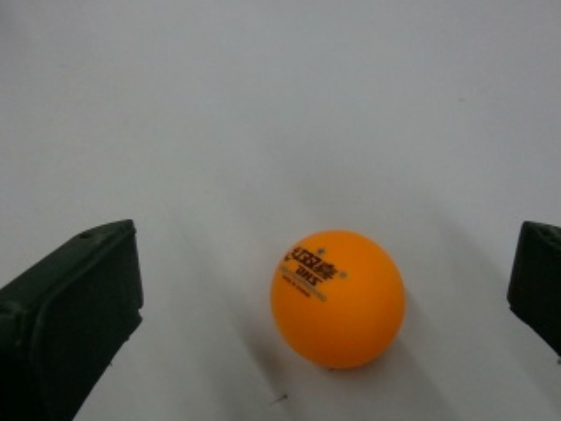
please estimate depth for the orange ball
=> Roughly 9.4cm
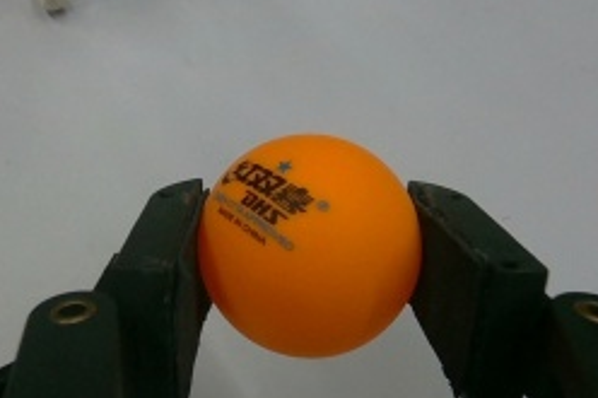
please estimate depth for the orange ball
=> Roughly 6.6cm
